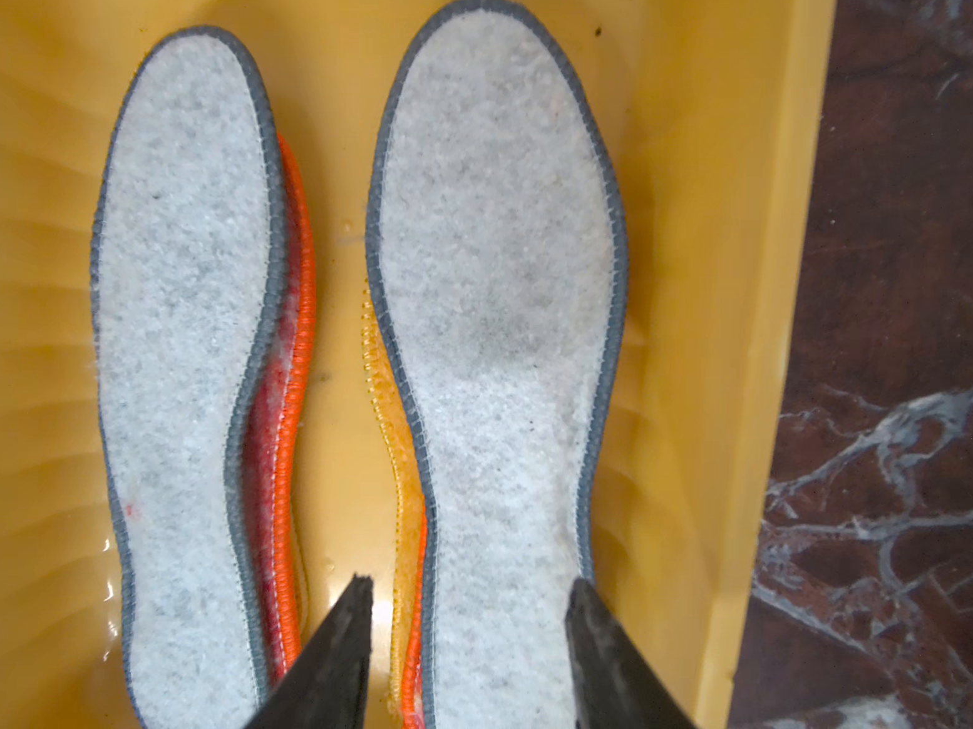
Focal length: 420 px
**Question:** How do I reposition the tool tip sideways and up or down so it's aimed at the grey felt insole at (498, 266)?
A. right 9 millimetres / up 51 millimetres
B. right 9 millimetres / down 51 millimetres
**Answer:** A. right 9 millimetres / up 51 millimetres

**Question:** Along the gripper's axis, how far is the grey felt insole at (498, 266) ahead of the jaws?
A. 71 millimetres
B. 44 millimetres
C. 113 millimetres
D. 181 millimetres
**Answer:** A. 71 millimetres

